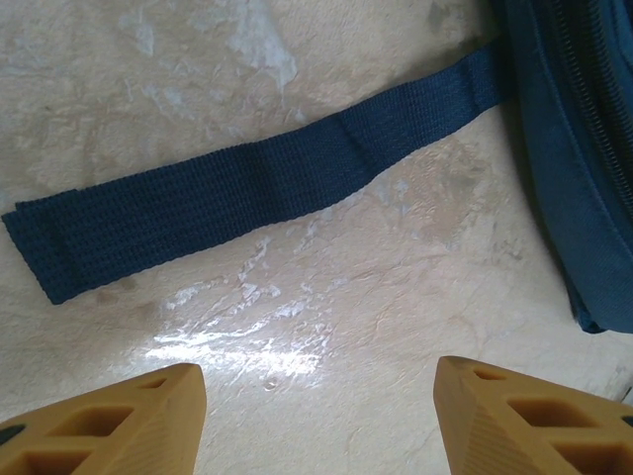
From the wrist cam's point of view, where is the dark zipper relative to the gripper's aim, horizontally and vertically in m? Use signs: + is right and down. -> 0.085, -0.070
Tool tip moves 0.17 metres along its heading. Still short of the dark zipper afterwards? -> No.
